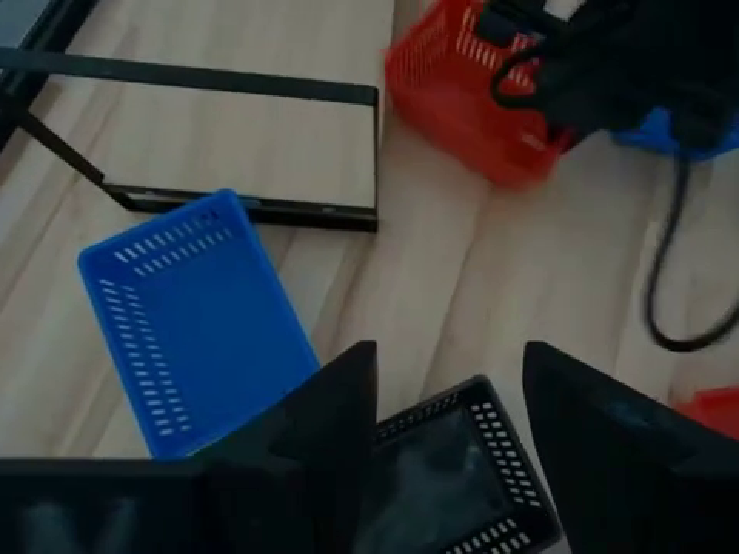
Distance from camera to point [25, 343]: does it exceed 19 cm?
yes

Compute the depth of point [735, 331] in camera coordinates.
37.4 cm

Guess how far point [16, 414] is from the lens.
36.5 cm

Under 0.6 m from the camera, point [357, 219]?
yes

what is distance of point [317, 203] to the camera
35.8 cm

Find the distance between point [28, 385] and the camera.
37.0 cm

